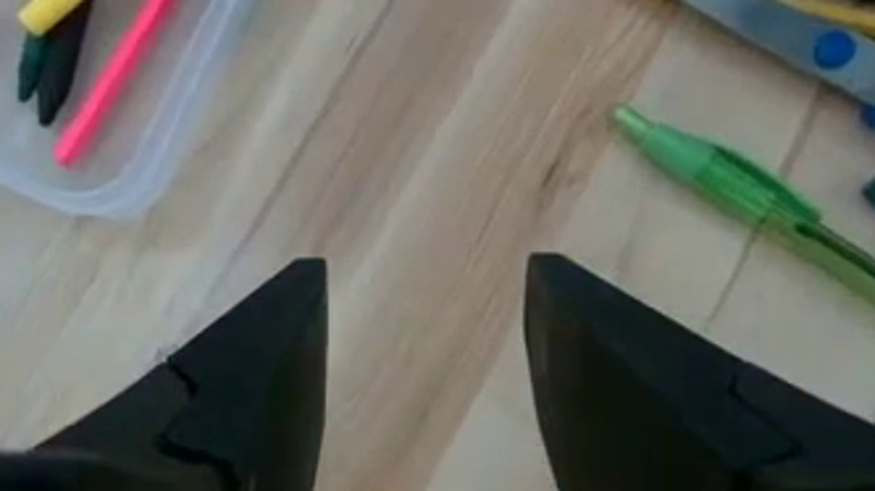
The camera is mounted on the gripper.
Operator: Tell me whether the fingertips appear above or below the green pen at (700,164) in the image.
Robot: Below
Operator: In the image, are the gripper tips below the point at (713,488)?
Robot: No
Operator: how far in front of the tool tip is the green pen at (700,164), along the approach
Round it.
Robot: 12 centimetres
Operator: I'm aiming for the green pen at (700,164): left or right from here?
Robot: Right
